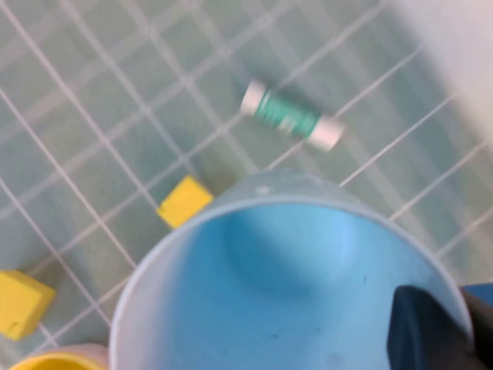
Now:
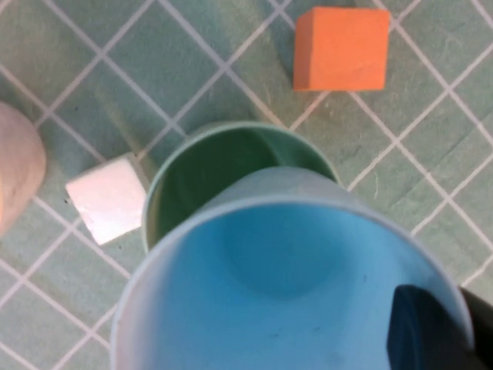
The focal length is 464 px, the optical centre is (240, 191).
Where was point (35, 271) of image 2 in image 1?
out of view
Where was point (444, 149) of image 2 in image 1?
out of view
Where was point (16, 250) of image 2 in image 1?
out of view
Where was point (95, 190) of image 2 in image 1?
out of view
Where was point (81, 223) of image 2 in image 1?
out of view
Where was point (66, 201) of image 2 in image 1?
out of view
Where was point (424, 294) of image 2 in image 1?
on the gripper
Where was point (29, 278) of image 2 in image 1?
out of view
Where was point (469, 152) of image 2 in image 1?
out of view
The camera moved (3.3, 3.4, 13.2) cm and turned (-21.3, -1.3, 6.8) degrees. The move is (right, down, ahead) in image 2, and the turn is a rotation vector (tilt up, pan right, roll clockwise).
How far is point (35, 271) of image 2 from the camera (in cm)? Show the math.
In image 1: out of view, so can't triangulate
Depth by eye ≈ 27.6 cm
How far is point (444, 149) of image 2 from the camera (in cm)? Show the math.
In image 1: out of view, so can't triangulate
Depth by eye ≈ 29.2 cm
